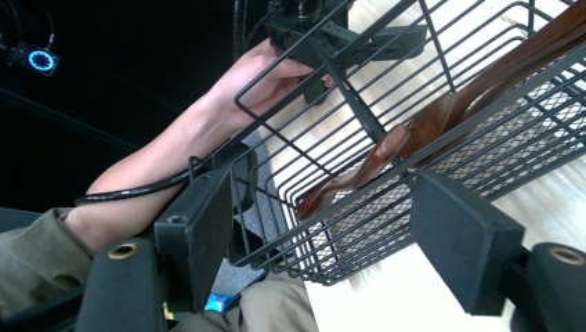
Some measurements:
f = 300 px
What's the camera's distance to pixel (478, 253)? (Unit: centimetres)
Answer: 7.0
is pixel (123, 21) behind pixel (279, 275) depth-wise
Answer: yes
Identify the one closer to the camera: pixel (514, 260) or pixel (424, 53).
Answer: pixel (514, 260)
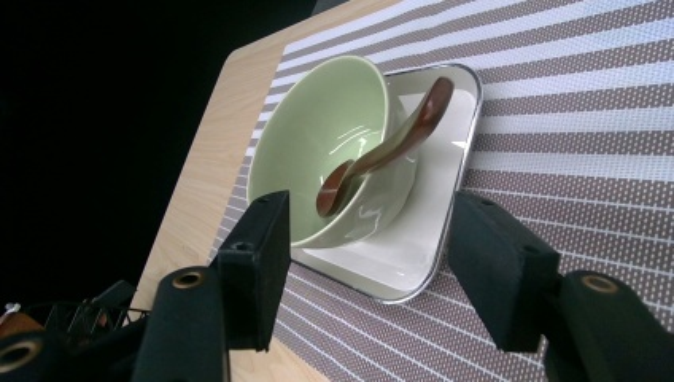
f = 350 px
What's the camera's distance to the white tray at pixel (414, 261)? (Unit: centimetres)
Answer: 20.8
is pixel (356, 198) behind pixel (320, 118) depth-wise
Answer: no
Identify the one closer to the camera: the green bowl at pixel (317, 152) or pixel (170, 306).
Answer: pixel (170, 306)
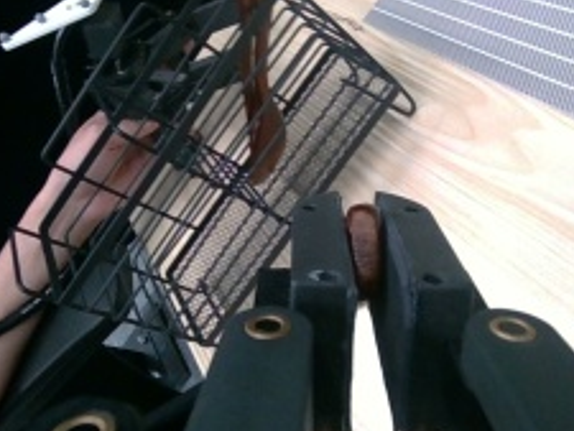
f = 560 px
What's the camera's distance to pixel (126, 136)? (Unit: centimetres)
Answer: 42.3
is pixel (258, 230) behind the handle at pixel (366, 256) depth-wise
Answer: yes
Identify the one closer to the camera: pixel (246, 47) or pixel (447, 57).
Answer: pixel (246, 47)
